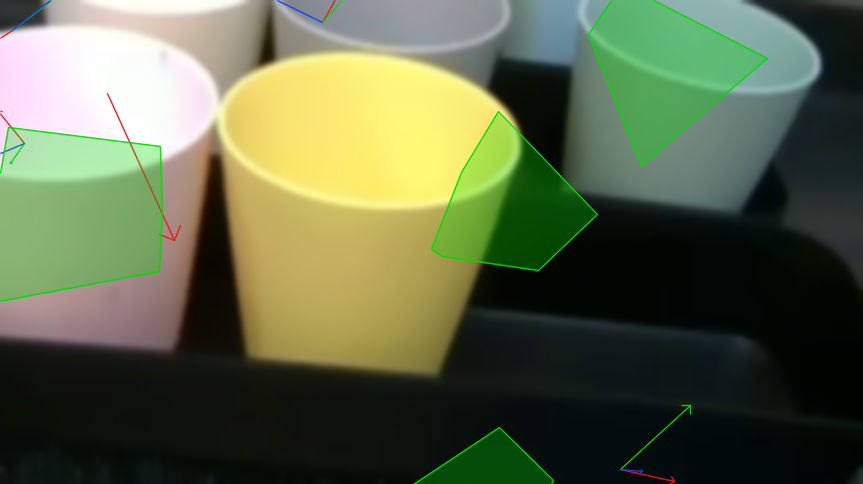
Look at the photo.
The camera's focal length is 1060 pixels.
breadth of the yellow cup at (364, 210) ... 2.5 inches
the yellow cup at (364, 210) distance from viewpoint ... 9.3 inches
